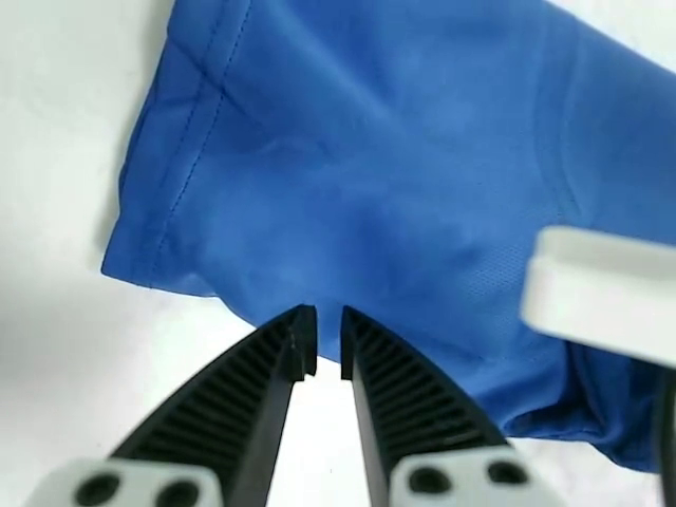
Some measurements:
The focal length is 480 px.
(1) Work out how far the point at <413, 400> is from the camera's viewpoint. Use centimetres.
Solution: 9.4 centimetres
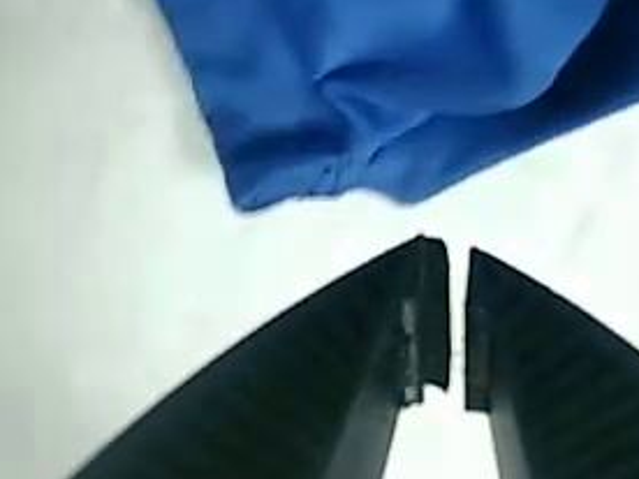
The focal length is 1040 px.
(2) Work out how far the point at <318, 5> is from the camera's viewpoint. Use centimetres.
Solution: 21.7 centimetres
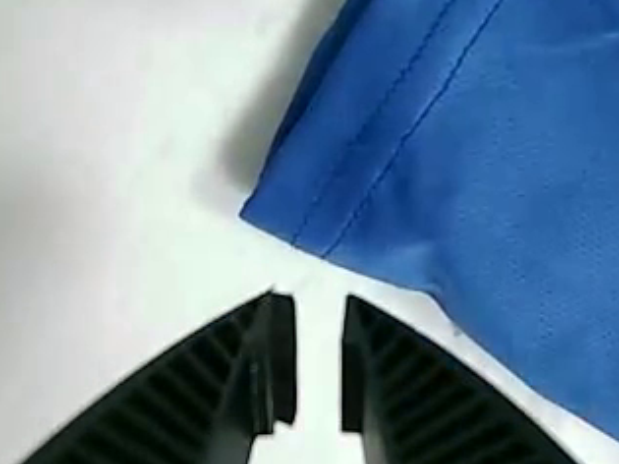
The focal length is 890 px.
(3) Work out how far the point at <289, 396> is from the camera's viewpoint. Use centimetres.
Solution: 12.9 centimetres
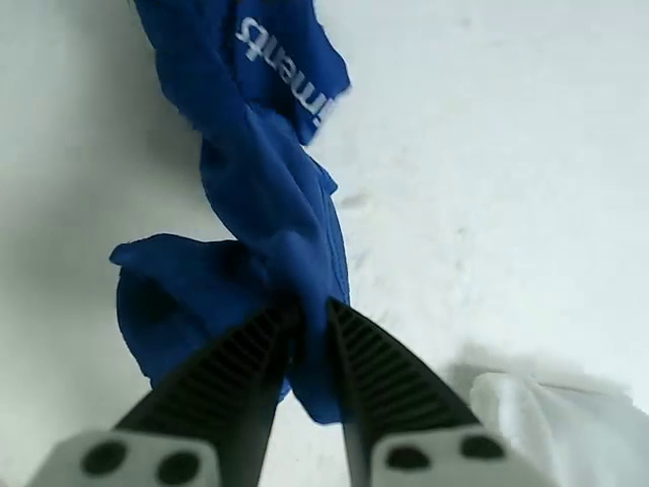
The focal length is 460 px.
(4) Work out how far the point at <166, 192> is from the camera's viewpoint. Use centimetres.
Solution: 27.1 centimetres
